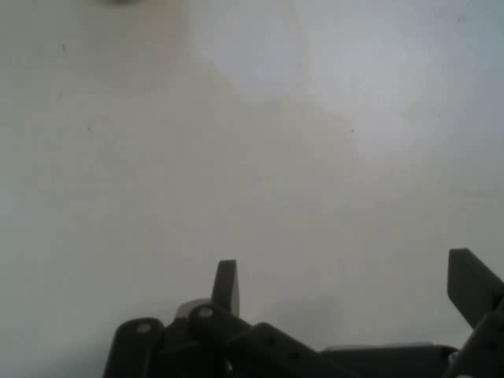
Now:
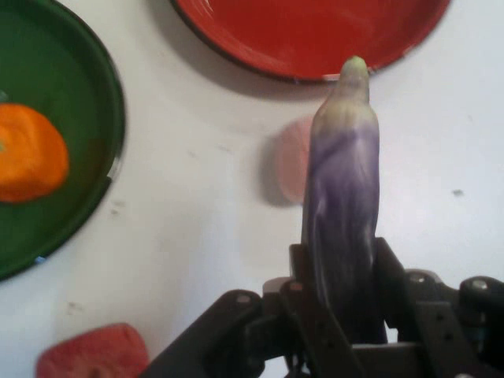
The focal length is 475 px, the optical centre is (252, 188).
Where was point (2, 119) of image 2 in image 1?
out of view
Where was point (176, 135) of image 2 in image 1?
out of view
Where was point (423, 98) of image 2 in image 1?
out of view
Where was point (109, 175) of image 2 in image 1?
out of view
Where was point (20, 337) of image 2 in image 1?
out of view
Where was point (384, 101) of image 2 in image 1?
out of view
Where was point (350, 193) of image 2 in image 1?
out of view
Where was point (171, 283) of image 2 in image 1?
out of view
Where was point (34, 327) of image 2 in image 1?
out of view
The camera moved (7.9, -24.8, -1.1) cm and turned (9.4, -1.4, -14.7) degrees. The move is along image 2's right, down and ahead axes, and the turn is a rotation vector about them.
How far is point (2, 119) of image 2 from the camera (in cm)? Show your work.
Match in image 1: out of view, so can't triangulate
Depth ≈ 31.4 cm
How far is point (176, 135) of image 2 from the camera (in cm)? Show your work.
Match in image 1: out of view, so can't triangulate
Depth ≈ 36.8 cm
